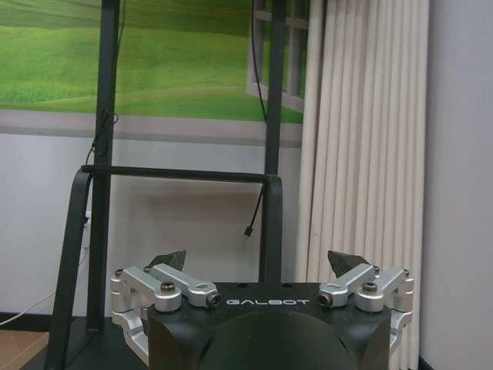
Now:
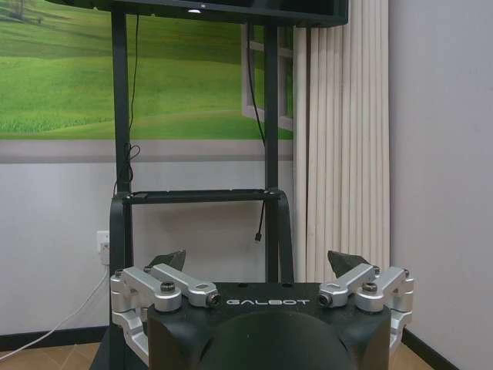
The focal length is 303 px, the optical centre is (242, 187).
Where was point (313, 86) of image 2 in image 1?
[326, 55]
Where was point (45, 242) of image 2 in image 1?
[27, 217]
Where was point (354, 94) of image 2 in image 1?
[380, 65]
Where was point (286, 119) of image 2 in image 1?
[297, 99]
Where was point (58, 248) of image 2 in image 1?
[38, 225]
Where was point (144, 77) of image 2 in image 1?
[141, 49]
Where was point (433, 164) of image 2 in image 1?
[483, 149]
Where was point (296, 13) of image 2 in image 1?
out of view
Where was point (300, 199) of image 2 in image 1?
[304, 190]
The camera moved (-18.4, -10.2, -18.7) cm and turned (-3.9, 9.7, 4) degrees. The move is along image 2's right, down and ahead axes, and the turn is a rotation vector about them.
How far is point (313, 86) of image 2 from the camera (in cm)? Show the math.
In image 1: (326, 55)
Lens distortion: small
Corrected for the turn = (326, 55) rotated by (3.9, -9.7, -4) degrees = (265, 30)
Shift in y = 30 - 86 = -56 px
Pixels from centre = 30 - 187 = -157 px
Depth = (focal length × move down - pixels from centre × move ahead) / shift = (303 × (-10.2) - (-157) × (-18.7)) / (-56) = (-3090.6 - 2935.9) / (-56) = -6026.5 / (-56) = 107.6 cm
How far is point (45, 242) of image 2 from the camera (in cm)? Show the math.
In image 1: (27, 217)
Lens distortion: small
Corrected for the turn = (27, 217) rotated by (3.9, -9.7, -4) degrees = (-57, 218)
Shift in x = -57 - 45 = -102 px
Pixels from centre = -57 - 242 = -299 px
Depth = (focal length × move right - pixels from centre × move ahead) / shift = (303 × (-18.4) - (-299) × (-18.7)) / (-102) = (-5575.2 - 5591.3) / (-102) = -11166.5 / (-102) = 109.5 cm
